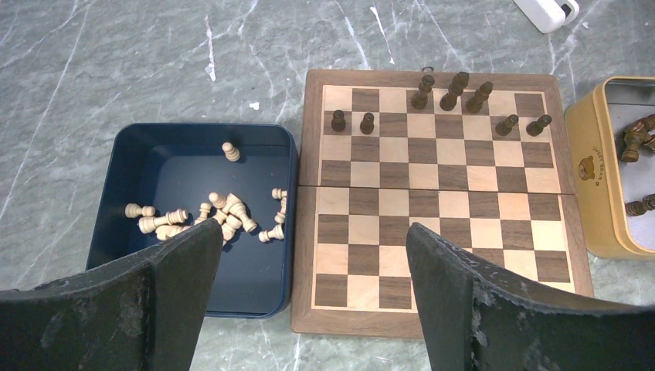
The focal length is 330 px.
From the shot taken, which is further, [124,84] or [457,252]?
[124,84]

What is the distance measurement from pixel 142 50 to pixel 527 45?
501 mm

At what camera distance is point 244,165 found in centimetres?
38.4

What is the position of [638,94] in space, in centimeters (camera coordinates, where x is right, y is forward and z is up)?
(37.5, 39.7, 11.2)

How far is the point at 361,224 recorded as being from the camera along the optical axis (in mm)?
338

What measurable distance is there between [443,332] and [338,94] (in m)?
0.32

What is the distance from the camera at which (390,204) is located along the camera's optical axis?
0.34m

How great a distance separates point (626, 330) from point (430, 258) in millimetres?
71

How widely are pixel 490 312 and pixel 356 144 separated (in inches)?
11.75

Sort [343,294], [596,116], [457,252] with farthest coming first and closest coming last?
[596,116] > [343,294] > [457,252]

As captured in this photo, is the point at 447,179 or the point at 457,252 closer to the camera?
the point at 457,252

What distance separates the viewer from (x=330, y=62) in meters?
0.42

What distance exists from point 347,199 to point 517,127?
20.5cm

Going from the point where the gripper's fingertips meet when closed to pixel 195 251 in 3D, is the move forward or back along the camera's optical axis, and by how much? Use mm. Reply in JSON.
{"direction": "back", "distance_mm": 29}

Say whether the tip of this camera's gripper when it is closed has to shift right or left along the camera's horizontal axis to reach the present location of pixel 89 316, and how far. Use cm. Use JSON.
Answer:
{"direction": "left", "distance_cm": 4.2}

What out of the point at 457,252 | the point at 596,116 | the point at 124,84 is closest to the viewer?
the point at 457,252

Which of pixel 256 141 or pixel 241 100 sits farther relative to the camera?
pixel 241 100

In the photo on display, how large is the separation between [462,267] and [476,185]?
28.2 cm

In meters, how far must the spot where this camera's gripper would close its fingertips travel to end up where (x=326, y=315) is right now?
0.20

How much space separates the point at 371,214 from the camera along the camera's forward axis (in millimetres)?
341

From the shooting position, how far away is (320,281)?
0.32 metres

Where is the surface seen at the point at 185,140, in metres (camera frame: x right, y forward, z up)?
(-0.159, 0.375, 0.053)

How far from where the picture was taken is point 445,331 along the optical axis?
101 mm

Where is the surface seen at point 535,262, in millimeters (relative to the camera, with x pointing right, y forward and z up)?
(205, 324, -73)

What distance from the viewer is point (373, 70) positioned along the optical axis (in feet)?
1.27

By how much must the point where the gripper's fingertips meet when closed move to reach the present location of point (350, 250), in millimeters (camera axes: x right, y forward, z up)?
(30, 182, -44)

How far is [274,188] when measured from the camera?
363 millimetres
